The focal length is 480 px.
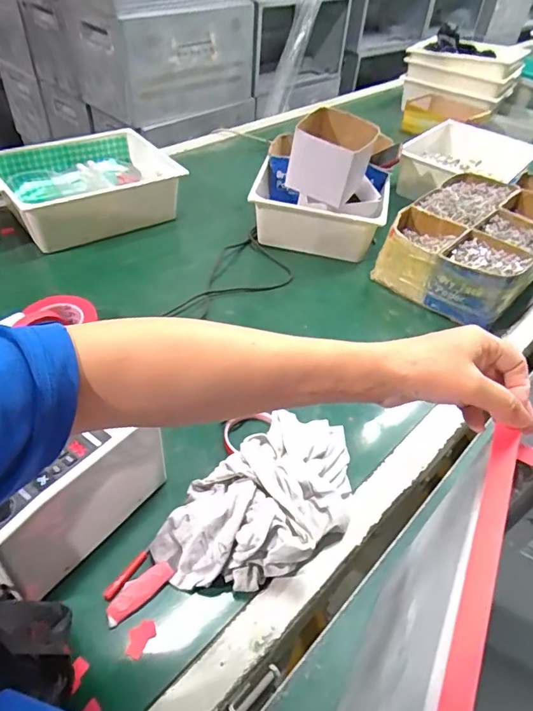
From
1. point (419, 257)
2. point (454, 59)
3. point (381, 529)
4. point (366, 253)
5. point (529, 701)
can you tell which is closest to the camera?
point (529, 701)

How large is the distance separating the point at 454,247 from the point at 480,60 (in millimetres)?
1165

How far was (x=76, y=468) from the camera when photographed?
1.593 ft

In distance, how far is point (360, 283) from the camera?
1051 millimetres

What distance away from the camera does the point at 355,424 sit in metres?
0.73

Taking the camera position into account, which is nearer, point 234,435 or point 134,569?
point 134,569

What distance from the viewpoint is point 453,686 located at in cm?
22.8

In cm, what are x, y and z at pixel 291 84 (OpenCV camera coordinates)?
(10.1, -109.5, 195.4)

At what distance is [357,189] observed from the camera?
3.293 feet

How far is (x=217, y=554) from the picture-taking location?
1.765ft

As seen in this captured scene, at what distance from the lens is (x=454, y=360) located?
0.30m

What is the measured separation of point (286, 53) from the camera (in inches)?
71.42

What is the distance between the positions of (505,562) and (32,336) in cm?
40.9

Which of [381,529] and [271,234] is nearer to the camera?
[381,529]

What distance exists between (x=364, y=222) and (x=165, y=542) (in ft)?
2.33

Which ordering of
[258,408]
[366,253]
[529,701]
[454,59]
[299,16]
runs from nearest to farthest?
1. [258,408]
2. [529,701]
3. [366,253]
4. [454,59]
5. [299,16]

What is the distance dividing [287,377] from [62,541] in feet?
1.21

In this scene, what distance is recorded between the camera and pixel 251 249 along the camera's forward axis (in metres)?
1.06

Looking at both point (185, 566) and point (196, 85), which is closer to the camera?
point (185, 566)

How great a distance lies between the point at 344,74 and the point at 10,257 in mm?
2028

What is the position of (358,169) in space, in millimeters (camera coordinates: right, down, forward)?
(182, -369, 961)

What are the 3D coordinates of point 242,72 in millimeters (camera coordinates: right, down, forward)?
(-89, -1054, 1805)

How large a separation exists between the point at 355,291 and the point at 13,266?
70.5 centimetres
